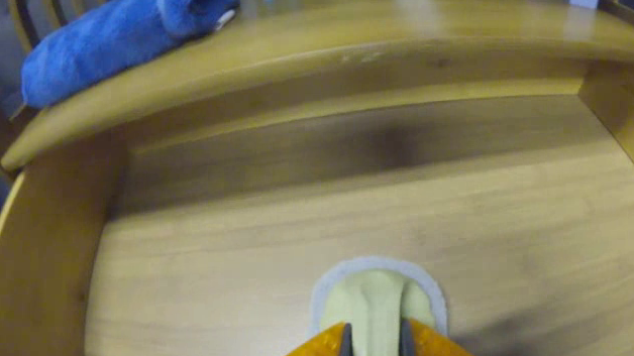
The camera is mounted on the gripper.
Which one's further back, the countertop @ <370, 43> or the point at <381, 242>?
point at <381, 242>
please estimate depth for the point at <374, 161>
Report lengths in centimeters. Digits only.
25.0
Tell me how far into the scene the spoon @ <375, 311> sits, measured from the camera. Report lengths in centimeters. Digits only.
12.8
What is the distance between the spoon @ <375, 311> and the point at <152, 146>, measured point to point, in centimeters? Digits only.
30.1
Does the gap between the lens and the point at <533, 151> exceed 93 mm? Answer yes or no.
yes
